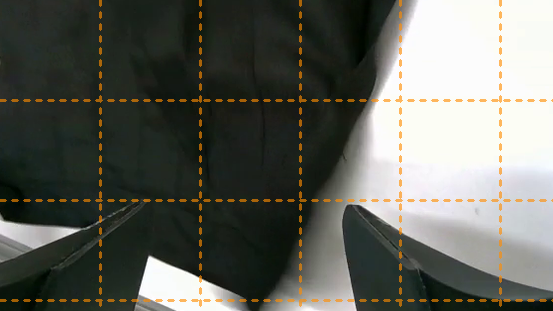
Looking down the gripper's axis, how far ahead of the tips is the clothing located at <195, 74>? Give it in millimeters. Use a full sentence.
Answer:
Only counting the approach direction, the clothing located at <195, 74> is forward of the fingertip plane by 128 mm.
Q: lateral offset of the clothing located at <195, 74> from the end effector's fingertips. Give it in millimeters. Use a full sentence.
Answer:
The lateral shift required before the jaws line up with the clothing located at <195, 74> is 40 mm to the left.
